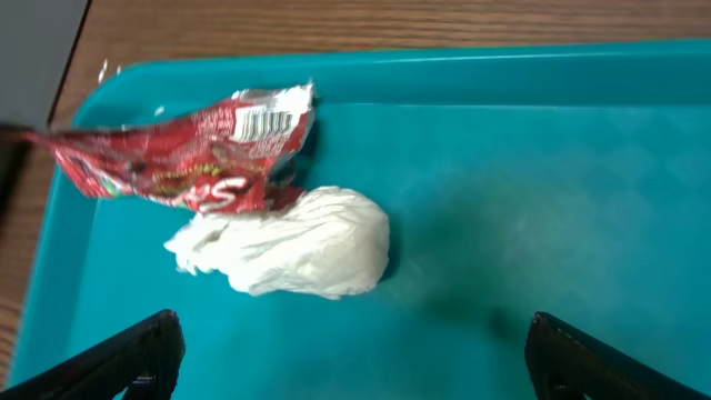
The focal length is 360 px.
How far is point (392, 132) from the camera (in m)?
0.152
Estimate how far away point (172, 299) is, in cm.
16.8
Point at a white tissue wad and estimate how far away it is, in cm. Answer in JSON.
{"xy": [304, 249], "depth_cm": 11.3}
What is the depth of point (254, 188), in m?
0.119
